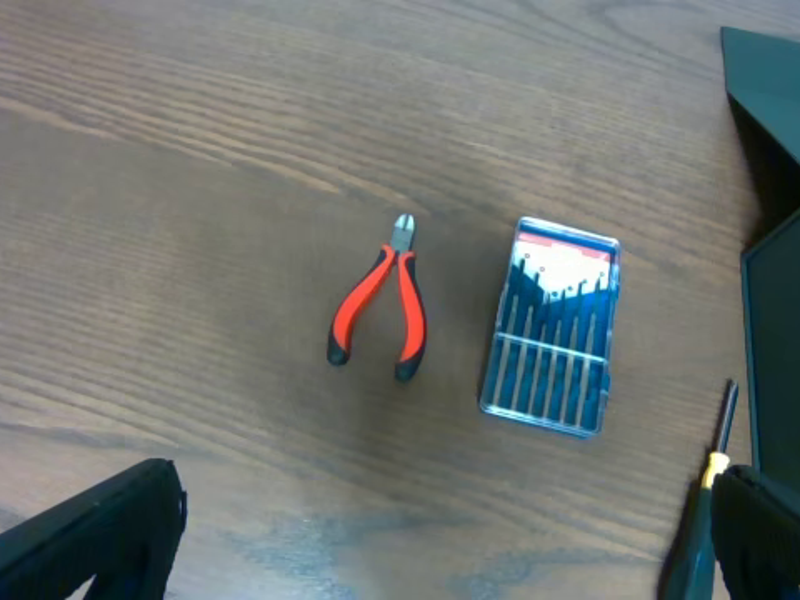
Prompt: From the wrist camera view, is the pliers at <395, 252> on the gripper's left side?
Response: yes

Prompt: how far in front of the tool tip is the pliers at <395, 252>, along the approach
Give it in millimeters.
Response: Close to 252 millimeters.

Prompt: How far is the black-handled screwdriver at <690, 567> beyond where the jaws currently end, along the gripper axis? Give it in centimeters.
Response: I'd say 12.5 centimeters.

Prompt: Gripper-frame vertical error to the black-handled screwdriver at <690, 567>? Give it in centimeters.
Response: The gripper's vertical error to the black-handled screwdriver at <690, 567>, expressed in its own frame, is 18.2 centimeters down.

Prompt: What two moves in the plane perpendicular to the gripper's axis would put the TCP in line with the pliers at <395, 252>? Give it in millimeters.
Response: The sideways and vertical offset from the gripper's axis to the pliers at <395, 252> is 33 millimeters to the left and 52 millimeters down.

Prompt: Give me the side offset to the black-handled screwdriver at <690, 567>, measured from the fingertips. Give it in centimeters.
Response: 13.0 centimeters to the right to line up with the black-handled screwdriver at <690, 567>.

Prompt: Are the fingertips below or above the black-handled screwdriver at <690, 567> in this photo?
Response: In the photo, the fingertips are above the black-handled screwdriver at <690, 567>.

